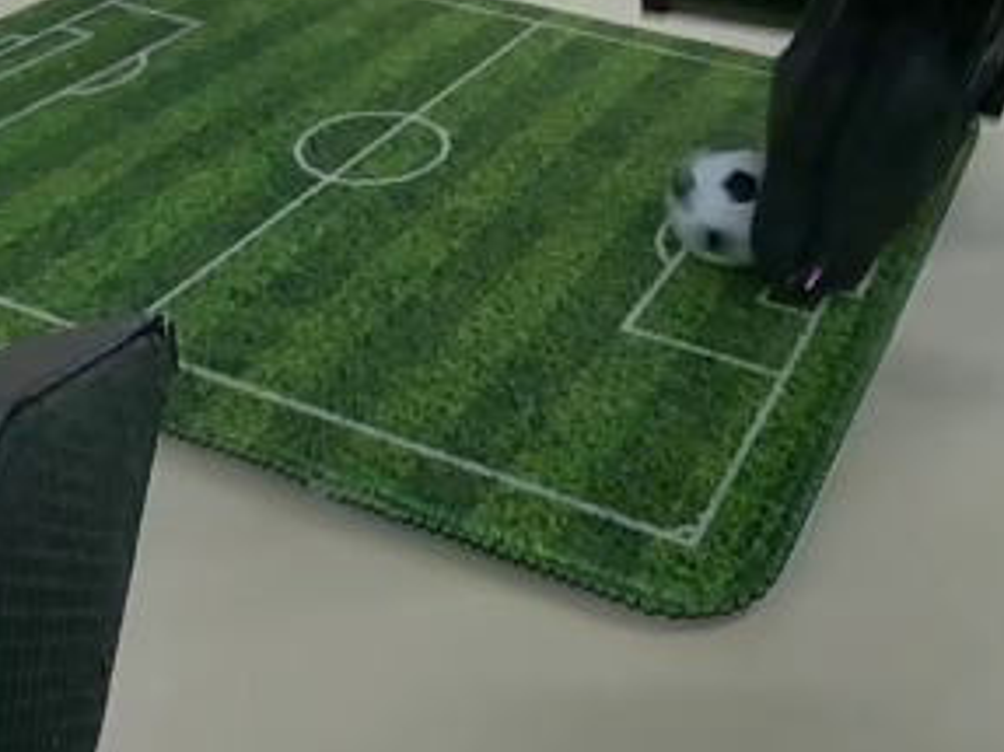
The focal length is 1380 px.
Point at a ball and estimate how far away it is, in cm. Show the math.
Pixel: (715, 208)
Endpoints: (705, 260), (720, 152)
Apparent size = sqrt((720 - 705)**2 + (260 - 152)**2) = 109 px
True size ~ 2.2 cm
Distance = focal length * true size / apparent size = 1380 * 2.2 / 109 = 27.9 cm
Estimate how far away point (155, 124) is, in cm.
30.5
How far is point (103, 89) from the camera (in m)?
0.319
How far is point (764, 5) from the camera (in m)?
0.275
